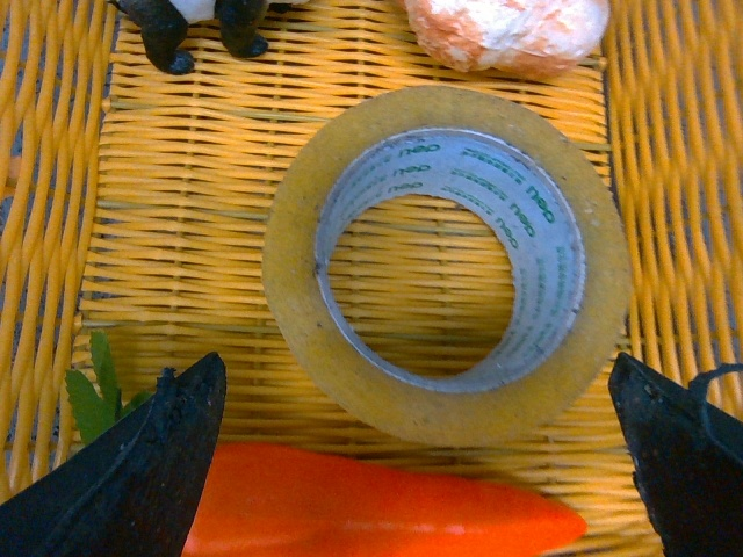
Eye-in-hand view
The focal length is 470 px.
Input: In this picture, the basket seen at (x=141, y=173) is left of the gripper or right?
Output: left
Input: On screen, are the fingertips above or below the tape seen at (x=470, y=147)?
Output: below
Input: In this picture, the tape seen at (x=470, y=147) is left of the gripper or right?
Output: right
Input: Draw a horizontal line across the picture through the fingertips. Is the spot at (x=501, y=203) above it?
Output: yes
